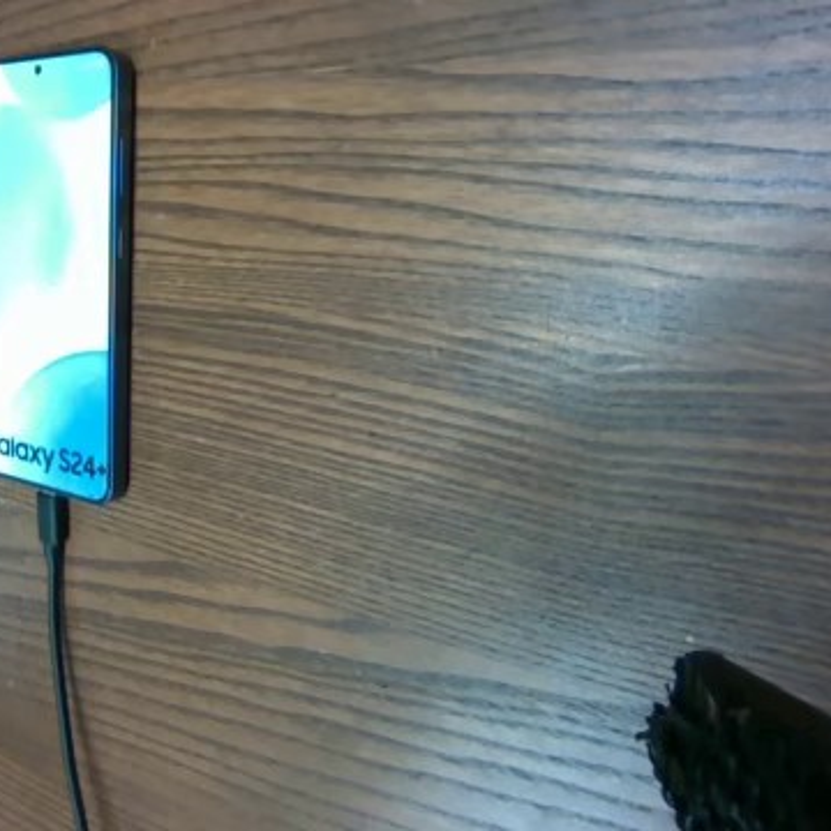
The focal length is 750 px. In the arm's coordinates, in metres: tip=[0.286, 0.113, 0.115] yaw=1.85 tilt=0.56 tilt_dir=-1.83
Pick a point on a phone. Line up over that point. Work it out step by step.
Phone: at (51, 100)
Going straight down, the gripper lands at: (528, 479)
Gap right in the image ~ -0.166 m
Gap up in the image ~ 0.116 m
Image right, in the arm's axes = (cos(yaw), sin(yaw)) = (cos(1.85), sin(1.85)) = (-0.276, 0.961)
Image up, in the arm's axes = (-sin(yaw), cos(yaw)) = (-0.961, -0.276)
Move = gap right * image right + gap up * image up = -0.166 * (-0.276, 0.961) + 0.116 * (-0.961, -0.276) = (-0.066, -0.192) m
New position = tip + move = (0.286, 0.113) + (-0.066, -0.192) = (0.220, -0.079) m
Length of the move = sqrt((-0.066)**2 + (-0.192)**2) = 0.203 m
Lined up to begin with (within 0.02 m)? 0.203 >= 0.02, so no
